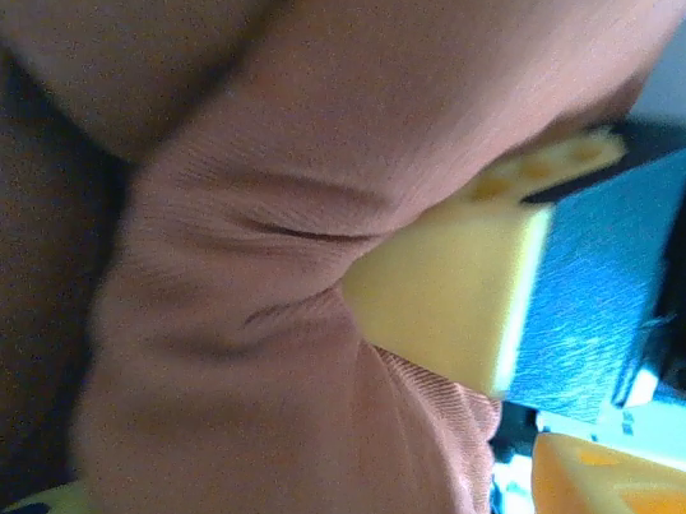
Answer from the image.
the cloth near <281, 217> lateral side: left
